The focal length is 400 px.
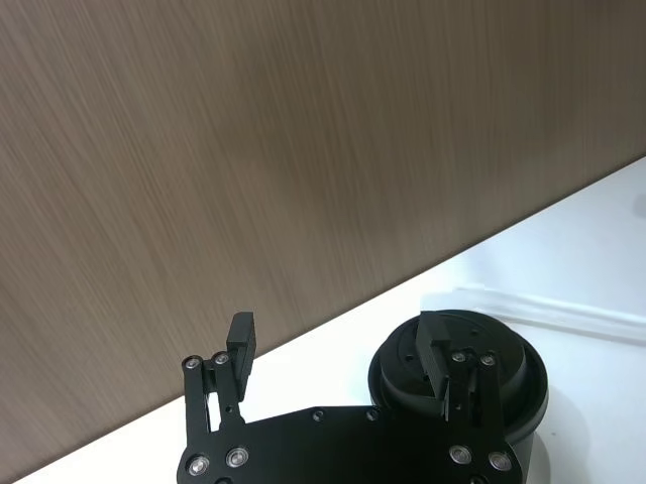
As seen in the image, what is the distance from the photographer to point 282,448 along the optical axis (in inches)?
4.42

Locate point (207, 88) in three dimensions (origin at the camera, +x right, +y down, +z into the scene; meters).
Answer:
(-0.093, -0.127, 0.322)

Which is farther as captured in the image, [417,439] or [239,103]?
[239,103]

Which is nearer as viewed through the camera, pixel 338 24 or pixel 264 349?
pixel 338 24

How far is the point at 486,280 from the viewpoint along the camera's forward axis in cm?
43.2

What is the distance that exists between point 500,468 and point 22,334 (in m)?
0.36

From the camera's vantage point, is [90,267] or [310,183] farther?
[310,183]

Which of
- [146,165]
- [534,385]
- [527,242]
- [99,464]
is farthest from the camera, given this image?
[527,242]

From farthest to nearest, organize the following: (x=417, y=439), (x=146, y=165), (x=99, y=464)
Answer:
(x=99, y=464) → (x=146, y=165) → (x=417, y=439)

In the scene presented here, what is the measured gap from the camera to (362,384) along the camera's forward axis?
1.141 feet

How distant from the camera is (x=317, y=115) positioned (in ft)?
1.21

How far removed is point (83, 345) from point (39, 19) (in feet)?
0.83

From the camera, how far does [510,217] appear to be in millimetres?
520

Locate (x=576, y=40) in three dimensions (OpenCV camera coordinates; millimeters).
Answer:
(309, -247, 477)

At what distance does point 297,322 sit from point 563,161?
416mm

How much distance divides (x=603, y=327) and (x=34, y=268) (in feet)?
1.53

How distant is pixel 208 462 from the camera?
111mm

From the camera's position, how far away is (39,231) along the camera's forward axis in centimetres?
30.3

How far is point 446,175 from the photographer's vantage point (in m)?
0.45

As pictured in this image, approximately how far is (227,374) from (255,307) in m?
0.26

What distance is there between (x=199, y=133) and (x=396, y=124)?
0.20 meters

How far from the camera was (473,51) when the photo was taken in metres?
0.42

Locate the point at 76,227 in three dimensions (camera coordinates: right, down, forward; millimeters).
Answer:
(-195, -13, 312)
